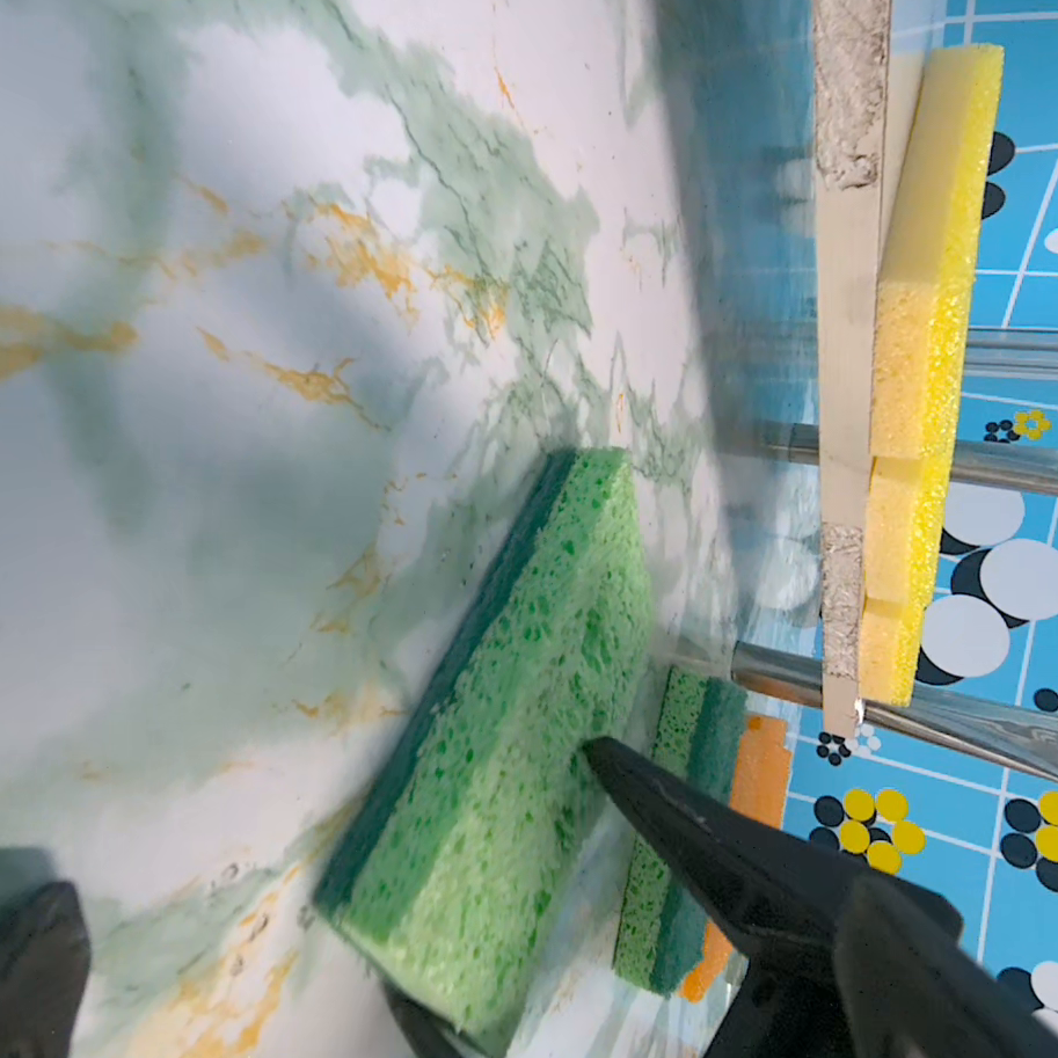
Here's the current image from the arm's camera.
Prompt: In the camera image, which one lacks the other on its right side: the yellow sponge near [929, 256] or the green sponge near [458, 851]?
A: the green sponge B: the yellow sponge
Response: B

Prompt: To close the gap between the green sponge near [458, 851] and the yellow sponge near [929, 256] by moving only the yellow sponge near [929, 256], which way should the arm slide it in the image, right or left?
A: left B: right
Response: A

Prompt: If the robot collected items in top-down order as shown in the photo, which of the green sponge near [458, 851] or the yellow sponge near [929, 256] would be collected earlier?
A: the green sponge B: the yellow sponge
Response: B

